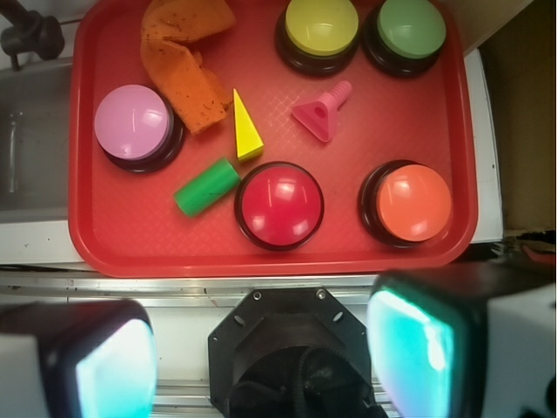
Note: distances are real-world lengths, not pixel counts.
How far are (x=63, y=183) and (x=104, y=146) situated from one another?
83 mm

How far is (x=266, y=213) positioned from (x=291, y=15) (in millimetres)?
188

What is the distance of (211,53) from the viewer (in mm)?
288

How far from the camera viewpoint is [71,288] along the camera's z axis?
0.924 ft

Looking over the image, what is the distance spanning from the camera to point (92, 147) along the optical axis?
0.937 ft

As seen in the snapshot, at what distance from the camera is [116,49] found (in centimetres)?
29.0

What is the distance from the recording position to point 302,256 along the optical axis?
283 mm

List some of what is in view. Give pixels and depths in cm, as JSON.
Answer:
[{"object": "orange cloth", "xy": [184, 70], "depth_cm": 25.6}, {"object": "green cylinder", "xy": [206, 186], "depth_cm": 26.2}, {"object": "tray", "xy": [88, 236], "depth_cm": 27.9}]

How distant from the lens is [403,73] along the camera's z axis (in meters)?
0.286

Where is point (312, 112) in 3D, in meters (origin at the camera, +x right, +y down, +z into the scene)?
(0.045, -0.093, 0.266)

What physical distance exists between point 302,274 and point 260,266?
0.138 feet

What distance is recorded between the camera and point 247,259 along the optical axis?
280 mm

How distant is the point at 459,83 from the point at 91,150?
38.7 cm

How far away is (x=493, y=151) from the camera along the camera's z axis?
0.299 m

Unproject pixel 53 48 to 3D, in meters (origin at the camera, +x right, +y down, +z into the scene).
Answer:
(-0.233, -0.182, 0.291)
